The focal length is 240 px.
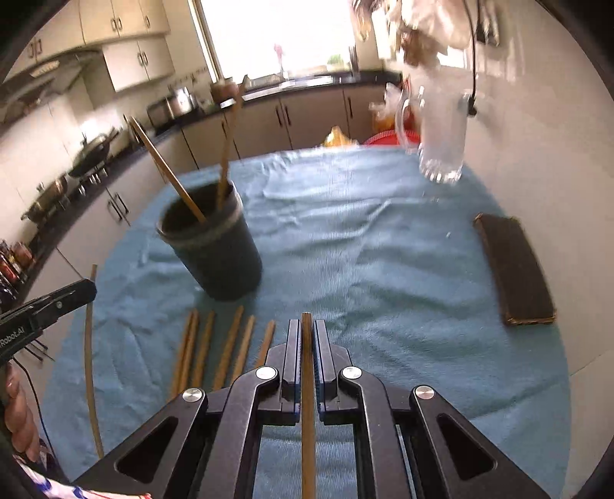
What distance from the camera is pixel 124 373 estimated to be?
0.638 ft

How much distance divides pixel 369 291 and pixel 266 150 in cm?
143.0

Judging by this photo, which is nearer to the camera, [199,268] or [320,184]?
[199,268]

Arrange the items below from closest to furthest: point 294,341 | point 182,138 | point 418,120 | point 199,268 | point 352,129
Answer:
point 294,341 < point 199,268 < point 418,120 < point 352,129 < point 182,138

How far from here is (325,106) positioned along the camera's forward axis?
3.666 feet

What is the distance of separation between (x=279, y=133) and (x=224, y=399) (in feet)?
4.909

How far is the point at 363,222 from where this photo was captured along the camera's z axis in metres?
0.284

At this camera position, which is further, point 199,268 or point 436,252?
point 436,252

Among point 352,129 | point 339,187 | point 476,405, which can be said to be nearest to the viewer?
point 476,405

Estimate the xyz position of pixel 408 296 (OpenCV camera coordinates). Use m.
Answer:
(0.100, 0.029, 0.206)

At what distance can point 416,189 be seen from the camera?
31.5 centimetres

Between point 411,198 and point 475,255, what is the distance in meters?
0.126

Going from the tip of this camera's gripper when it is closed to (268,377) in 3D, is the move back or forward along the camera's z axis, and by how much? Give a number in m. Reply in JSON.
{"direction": "back", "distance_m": 0.055}

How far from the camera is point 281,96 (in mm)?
1099

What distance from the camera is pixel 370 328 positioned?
19.4 cm

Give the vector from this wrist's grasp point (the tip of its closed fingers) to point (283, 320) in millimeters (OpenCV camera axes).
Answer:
(-19, 15, 86)

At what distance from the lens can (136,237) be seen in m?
0.385

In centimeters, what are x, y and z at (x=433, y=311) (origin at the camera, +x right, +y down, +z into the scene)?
(11.9, 4.2, 19.0)

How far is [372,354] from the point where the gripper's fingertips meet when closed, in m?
0.083

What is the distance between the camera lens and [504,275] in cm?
18.4

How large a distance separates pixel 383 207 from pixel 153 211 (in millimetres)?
468

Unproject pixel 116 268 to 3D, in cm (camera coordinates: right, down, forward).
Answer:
(-33.9, 0.6, 33.1)

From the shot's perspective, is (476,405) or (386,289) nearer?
(476,405)

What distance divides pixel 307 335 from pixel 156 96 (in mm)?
2507

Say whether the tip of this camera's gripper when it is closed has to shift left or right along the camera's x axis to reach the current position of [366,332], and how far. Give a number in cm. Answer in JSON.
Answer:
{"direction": "right", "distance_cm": 5.4}

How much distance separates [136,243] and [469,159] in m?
0.837

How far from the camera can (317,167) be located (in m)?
0.409
